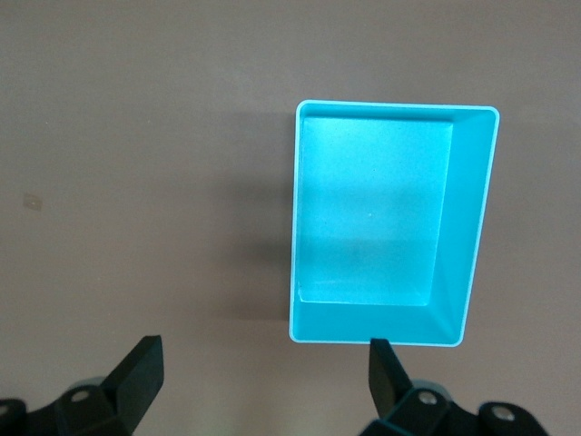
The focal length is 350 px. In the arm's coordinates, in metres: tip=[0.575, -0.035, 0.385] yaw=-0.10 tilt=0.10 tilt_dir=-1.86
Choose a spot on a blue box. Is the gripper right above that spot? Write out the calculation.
Blue box: pixel (392, 177)
Going straight down, the gripper lands at: (287, 206)
Gap right in the picture ~ 0.158 m
Gap up in the picture ~ 0.043 m
Picture right, in the arm's axes = (cos(yaw), sin(yaw)) = (cos(-0.10), sin(-0.10)) = (0.995, -0.100)
Picture up, in the arm's axes = (-sin(yaw), cos(yaw)) = (0.100, 0.995)
Move = gap right * picture right + gap up * picture up = 0.158 * (0.995, -0.100) + 0.043 * (0.100, 0.995) = (0.162, 0.027) m
Goal = tip + move = (0.575, -0.035) + (0.162, 0.027) = (0.737, -0.008) m
Distance to move = sqrt(0.162**2 + 0.027**2) = 0.164 m
Lined up (within 0.02 m)? 0.164 >= 0.02, so no
